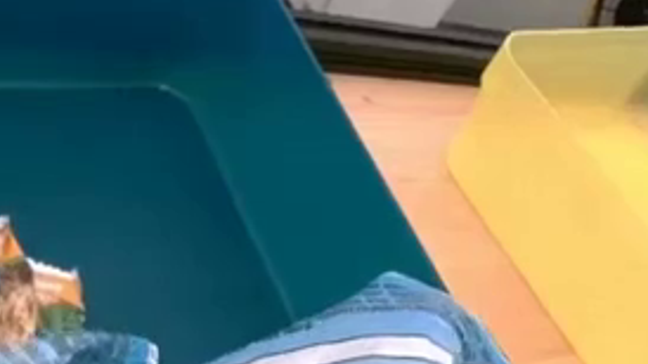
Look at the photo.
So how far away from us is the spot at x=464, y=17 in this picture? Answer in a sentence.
The camera is separated from the spot at x=464, y=17 by 2.274m.

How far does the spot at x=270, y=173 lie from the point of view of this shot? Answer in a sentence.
From where the picture was taken, the spot at x=270, y=173 is about 0.291m away.

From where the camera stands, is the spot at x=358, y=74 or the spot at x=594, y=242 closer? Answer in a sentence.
Between the spot at x=358, y=74 and the spot at x=594, y=242, the one closer to the camera is the spot at x=594, y=242.

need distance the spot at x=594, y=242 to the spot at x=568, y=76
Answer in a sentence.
The real-world distance between the spot at x=594, y=242 and the spot at x=568, y=76 is approximately 0.117m.

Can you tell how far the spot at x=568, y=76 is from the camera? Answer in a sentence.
The camera sees the spot at x=568, y=76 at a depth of 0.395m.

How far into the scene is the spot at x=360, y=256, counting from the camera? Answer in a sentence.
In this image, the depth of the spot at x=360, y=256 is roughly 0.254m.

